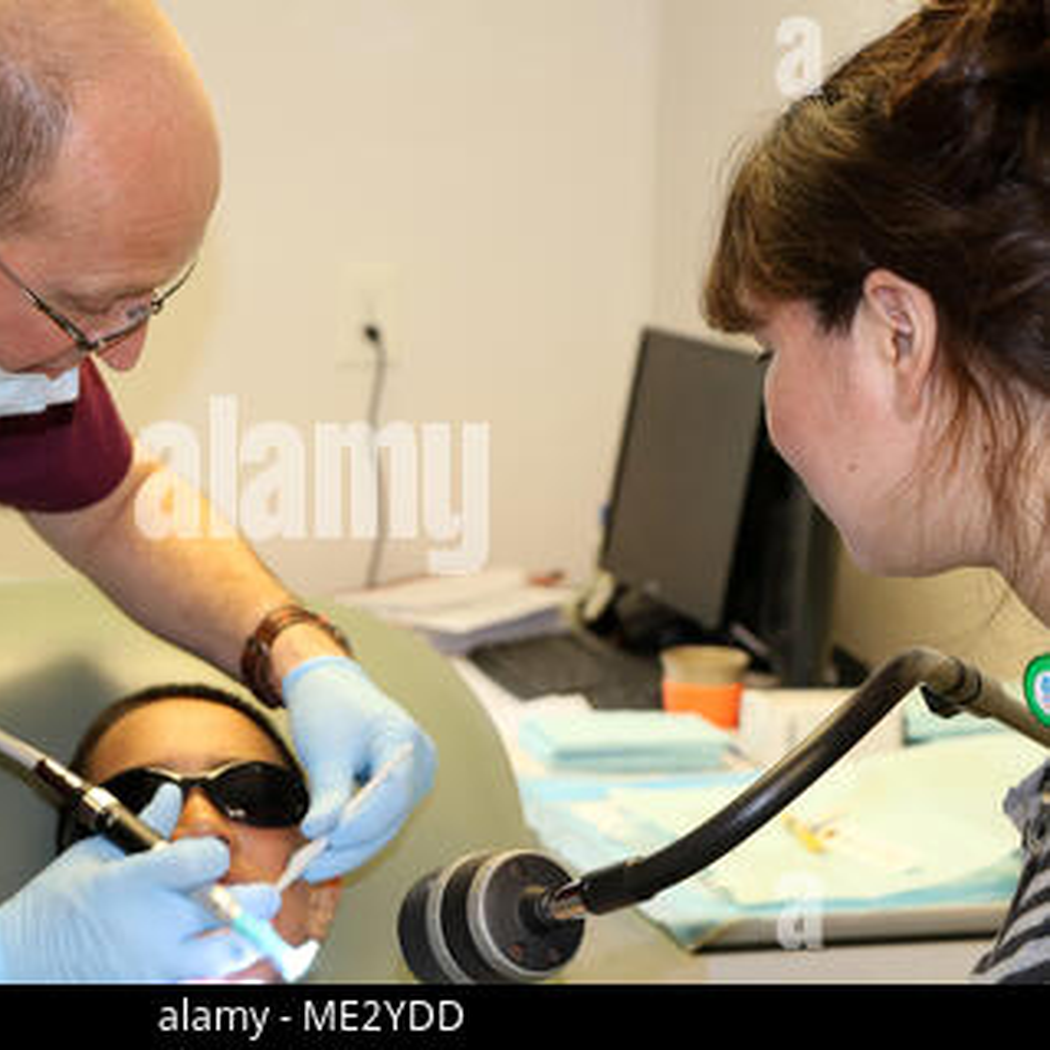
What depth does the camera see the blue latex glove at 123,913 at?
151 cm.
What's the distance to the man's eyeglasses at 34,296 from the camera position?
156 cm.
